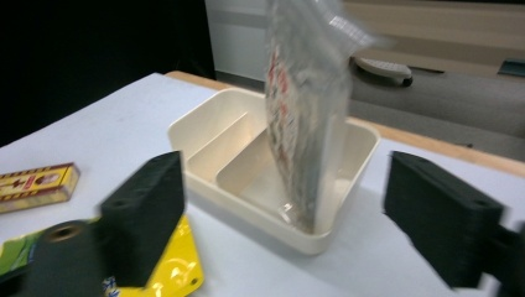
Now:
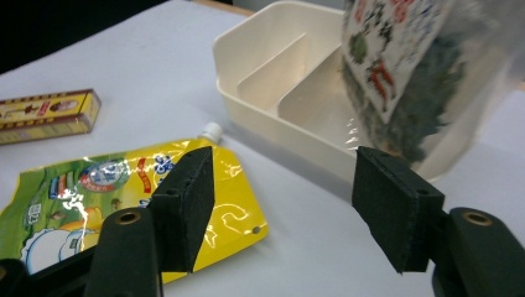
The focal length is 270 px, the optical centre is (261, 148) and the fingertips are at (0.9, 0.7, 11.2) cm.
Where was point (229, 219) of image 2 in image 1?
[175, 272]
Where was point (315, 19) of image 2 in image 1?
[254, 101]
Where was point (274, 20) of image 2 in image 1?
[221, 104]
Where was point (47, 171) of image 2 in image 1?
[27, 239]
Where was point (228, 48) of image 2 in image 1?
[181, 131]
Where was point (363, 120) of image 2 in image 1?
[284, 186]
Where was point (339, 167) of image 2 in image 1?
[268, 227]
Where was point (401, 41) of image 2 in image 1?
[286, 137]
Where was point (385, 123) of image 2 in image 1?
[290, 191]
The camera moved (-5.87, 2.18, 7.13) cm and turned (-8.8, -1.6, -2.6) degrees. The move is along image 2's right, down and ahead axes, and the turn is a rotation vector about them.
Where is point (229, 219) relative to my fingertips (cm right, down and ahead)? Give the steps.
Match in image 1: (175, 272)
Lens distortion: small
With the camera's turn undone = (175, 272) rotated by (8.8, 1.6, 2.6) degrees = (183, 220)
Disparity in x = 183 − 229 = -46 px
Pixels from centre = 183 − 261 = -78 px
Depth = (focal length × move right − pixels from centre × move ahead) / disparity = (270 × (-5.87) − (-78) × 7.13) / (-46) = (-1584.9 − (-556.14)) / (-46) = -1028.76 / (-46) = 22.4 cm
Right of the camera = (x − centre x) × depth / focal length = (229 − 261) × 22.4 / 270 = -2.7 cm
Down from the camera = (y − centre y) × depth / focal length = (219 − 148) × 22.4 / 270 = 5.9 cm
From the fingertips = (right, down, depth) − fingertips = (-2.7, 5.9, 22.4) − (0.9, 0.7, 11.2) = (-3.6, 5.2, 11.2) cm
Would closing now pinch that exact spot? no
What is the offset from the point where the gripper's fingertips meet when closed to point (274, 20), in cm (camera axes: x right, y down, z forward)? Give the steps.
Match in image 1: (221, 104)
Lens distortion: small
With the camera's turn undone = (221, 104) rotated by (8.8, 1.6, 2.6) degrees = (230, 59)
Disparity in x = 230 − 274 = -44 px
Pixels from centre = 230 − 261 = -31 px
Depth = (focal length × move right − pixels from centre × move ahead) / disparity = (270 × (-5.87) − (-31) × 7.13) / (-44) = (-1584.9 − (-221.03)) / (-44) = -1363.87 / (-44) = 31.0 cm
Right of the camera = (x − centre x) × depth / focal length = (274 − 261) × 31.0 / 270 = 1.5 cm
Down from the camera = (y − centre y) × depth / focal length = (20 − 148) × 31.0 / 270 = -14.7 cm
From the fingertips = (right, down, depth) − fingertips = (1.5, -14.7, 31.0) − (0.9, 0.7, 11.2) = (0.6, -15.4, 19.8) cm
Would closing now pinch that exact spot? no
